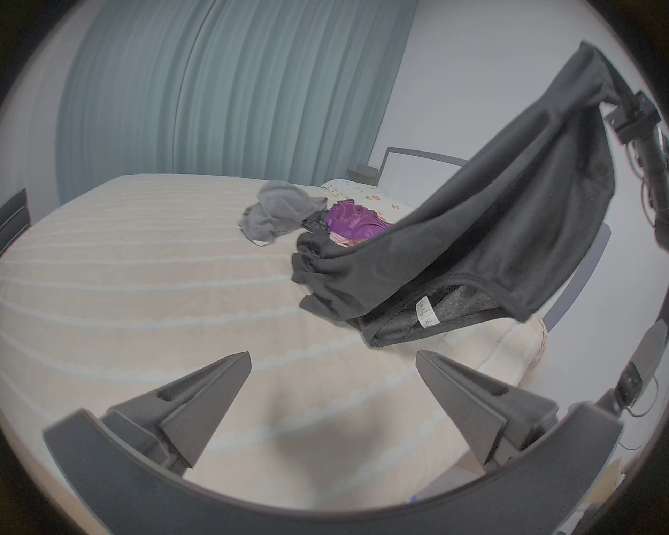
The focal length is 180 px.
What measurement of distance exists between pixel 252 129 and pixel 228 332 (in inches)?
60.66

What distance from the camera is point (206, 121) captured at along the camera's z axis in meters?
0.937

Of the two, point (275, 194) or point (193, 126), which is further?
point (193, 126)

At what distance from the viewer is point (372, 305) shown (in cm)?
20.0

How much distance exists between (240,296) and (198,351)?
108mm

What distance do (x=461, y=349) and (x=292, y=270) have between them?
0.361 m

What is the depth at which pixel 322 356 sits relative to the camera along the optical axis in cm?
21.7

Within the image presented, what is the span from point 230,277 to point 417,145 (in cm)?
134.5

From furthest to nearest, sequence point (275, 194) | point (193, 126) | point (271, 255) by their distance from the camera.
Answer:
point (193, 126)
point (275, 194)
point (271, 255)

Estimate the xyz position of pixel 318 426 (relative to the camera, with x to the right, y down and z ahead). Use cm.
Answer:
(-1.5, 16.1, 14.5)

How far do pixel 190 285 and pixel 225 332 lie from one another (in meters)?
0.114

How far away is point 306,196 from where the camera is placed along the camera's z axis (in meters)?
0.518

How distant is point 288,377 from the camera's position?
0.183 meters

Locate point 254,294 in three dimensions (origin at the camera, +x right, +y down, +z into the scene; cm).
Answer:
(-12.7, 4.4, 27.4)

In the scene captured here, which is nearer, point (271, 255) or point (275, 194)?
point (271, 255)

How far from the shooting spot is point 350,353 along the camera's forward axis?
0.759 feet

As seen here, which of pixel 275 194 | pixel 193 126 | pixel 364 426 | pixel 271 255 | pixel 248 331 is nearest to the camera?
pixel 364 426

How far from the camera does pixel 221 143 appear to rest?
1081 millimetres

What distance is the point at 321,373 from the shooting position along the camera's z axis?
19.8cm

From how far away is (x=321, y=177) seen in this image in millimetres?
1576

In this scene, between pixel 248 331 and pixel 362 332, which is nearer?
pixel 248 331

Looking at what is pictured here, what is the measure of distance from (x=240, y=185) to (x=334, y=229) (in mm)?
687

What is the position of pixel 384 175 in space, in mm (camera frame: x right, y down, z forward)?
(396, -729, 1304)
